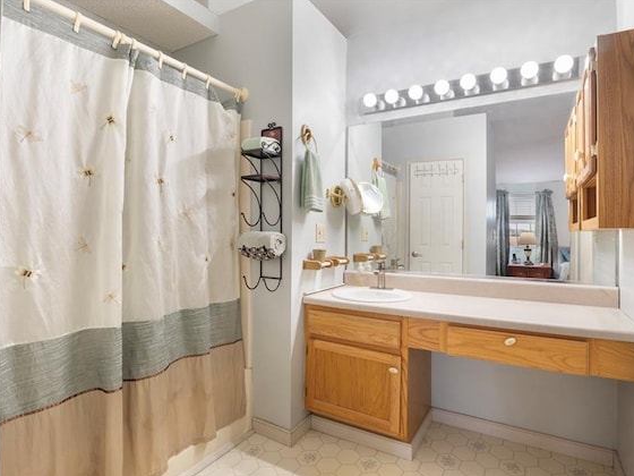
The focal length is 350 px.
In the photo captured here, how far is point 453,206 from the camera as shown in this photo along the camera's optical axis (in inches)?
85.5

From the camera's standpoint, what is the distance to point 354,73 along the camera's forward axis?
2503 millimetres

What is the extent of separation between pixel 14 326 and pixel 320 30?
2.15 meters

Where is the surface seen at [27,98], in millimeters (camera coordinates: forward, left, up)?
(1160, 953, 460)

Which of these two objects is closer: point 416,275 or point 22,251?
point 22,251

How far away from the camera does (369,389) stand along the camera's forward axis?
6.04 feet

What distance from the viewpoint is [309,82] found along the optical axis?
2091mm

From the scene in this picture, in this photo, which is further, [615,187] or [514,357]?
[514,357]

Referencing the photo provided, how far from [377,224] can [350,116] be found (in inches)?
31.3

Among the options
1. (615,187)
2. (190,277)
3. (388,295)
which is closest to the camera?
(615,187)

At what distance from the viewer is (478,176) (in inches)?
82.6

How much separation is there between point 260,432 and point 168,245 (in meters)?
1.22

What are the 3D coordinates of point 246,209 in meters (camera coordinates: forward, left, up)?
(2.04, 0.41, 0.17)

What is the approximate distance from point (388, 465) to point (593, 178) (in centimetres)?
156

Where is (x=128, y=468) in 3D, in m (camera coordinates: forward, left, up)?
(1.44, 0.77, -0.94)

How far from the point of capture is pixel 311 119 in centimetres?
211

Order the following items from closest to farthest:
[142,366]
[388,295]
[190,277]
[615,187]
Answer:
[615,187] → [142,366] → [190,277] → [388,295]

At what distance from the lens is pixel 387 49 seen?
241cm

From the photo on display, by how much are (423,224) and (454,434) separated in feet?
4.05

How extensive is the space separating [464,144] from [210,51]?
5.46ft

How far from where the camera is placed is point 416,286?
2207 millimetres

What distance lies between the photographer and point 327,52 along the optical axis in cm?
228
